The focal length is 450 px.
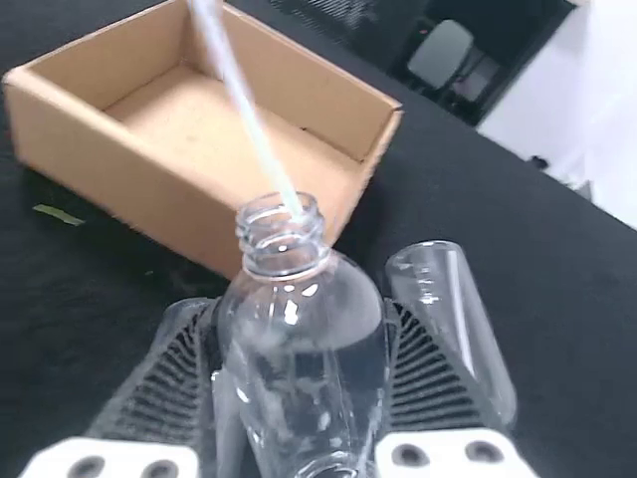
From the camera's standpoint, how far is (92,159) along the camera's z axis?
0.200 meters

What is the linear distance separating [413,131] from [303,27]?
0.474 ft

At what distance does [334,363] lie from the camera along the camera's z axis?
0.346 feet

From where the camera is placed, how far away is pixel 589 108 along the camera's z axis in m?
1.088

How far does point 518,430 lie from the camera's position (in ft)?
0.749

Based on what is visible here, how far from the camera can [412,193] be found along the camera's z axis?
1.014 ft

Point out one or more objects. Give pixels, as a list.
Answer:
- upright bottle (284, 240)

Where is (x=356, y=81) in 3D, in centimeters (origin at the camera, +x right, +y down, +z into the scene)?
(2.7, -9.5, 28.2)

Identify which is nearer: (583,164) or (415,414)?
(415,414)

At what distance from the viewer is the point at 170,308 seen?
199mm

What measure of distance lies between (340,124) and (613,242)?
0.773 feet

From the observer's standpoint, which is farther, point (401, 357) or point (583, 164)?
point (583, 164)

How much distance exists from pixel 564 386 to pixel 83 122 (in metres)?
0.279

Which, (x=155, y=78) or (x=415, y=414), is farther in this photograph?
(x=155, y=78)

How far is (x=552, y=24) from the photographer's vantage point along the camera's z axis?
118.5cm

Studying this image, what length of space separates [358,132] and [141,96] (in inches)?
5.51

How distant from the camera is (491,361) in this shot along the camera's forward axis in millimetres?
214

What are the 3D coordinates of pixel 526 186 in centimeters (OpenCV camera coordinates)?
(17.1, -3.8, 36.3)
